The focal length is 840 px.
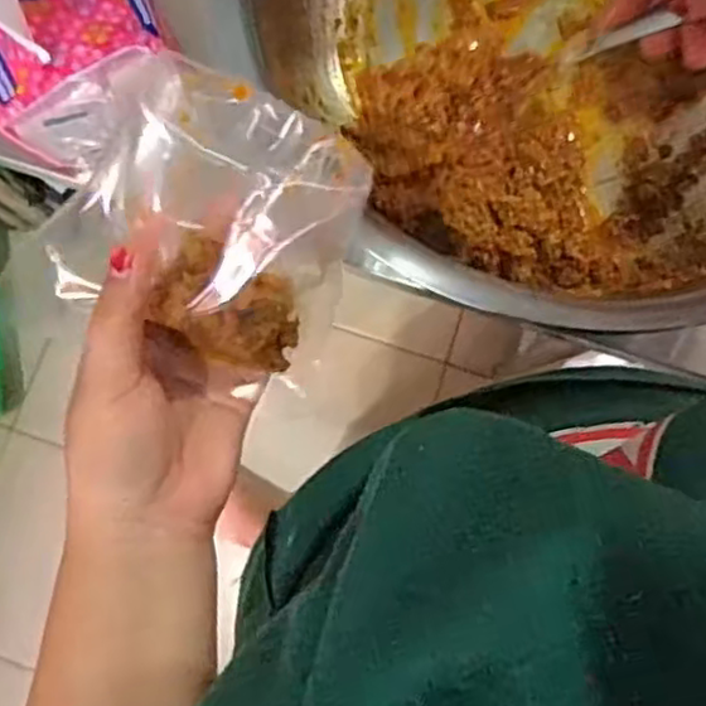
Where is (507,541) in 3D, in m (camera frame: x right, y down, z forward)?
(0.035, 0.041, 0.193)

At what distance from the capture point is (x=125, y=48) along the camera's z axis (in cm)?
44.8

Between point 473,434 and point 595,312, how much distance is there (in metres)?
0.191

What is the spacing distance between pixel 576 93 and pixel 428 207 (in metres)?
0.135

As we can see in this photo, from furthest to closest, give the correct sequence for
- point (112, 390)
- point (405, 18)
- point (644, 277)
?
point (405, 18) → point (644, 277) → point (112, 390)

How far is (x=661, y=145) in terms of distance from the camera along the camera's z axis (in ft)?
1.679

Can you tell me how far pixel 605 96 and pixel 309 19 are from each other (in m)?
0.195

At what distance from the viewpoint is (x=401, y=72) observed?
36.6 centimetres

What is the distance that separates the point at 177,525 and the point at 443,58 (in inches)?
9.02

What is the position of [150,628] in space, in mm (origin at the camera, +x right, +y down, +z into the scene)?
(-79, 106, 346)

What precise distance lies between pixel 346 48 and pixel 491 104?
0.581ft

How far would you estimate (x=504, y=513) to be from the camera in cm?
19.9

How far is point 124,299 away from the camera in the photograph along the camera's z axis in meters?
0.337

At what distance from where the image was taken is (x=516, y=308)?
392 mm

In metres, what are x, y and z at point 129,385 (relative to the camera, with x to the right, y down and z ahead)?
(-0.089, 0.012, 0.342)

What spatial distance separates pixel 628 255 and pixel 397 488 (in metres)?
0.325

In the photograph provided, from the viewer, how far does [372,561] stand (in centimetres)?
20.9

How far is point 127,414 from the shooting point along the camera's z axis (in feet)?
1.126

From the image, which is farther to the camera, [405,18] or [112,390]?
[405,18]

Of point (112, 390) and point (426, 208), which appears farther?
point (426, 208)

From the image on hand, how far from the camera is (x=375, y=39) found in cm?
52.2

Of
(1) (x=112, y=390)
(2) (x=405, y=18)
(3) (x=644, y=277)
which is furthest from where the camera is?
(2) (x=405, y=18)
